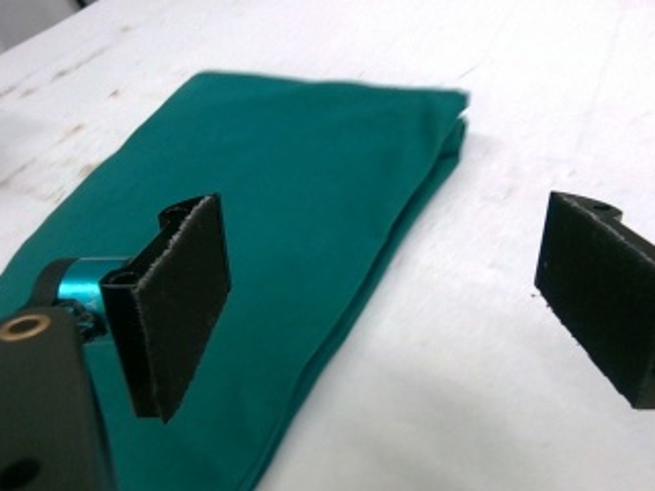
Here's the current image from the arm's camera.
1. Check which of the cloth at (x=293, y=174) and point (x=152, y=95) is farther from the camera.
point (x=152, y=95)
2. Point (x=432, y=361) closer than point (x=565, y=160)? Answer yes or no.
yes
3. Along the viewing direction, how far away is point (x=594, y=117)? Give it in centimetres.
about 21.8 cm
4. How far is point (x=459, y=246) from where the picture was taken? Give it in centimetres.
about 18.6 cm
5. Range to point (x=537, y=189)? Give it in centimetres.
about 19.5 cm
